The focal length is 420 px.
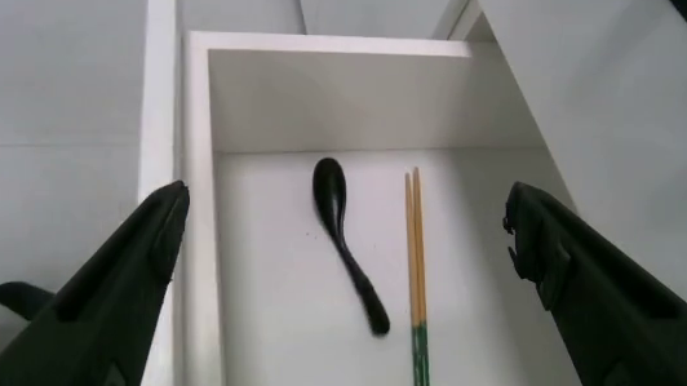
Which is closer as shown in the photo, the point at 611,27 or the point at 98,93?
the point at 611,27

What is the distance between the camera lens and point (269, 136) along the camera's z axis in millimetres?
411

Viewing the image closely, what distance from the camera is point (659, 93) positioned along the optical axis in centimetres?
21.3

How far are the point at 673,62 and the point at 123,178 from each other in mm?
803

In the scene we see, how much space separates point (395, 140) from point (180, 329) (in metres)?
0.31

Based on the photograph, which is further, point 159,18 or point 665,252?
point 159,18

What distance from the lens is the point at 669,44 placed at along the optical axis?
0.685 ft

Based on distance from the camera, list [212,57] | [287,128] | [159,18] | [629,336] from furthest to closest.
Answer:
1. [287,128]
2. [212,57]
3. [159,18]
4. [629,336]

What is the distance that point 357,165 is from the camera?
0.44 metres

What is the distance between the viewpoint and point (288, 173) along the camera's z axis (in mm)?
421

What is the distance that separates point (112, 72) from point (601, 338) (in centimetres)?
101.3

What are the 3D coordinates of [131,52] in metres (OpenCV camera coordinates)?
(-0.475, -0.313, 0.919)

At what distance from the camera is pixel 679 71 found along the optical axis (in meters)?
0.20

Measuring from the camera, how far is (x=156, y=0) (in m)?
0.26

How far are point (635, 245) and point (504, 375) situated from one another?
7.35 inches

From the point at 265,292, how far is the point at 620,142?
27.6cm

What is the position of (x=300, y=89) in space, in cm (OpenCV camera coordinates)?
(-3.9, -9.0, 37.0)

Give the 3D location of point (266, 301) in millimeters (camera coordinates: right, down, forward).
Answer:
(-67, 94, 357)

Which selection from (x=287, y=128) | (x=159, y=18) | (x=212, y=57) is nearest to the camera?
(x=159, y=18)

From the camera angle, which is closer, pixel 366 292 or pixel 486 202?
pixel 366 292

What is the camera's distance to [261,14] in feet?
3.33

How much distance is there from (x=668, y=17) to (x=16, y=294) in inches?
24.26

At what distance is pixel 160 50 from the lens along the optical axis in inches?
9.58
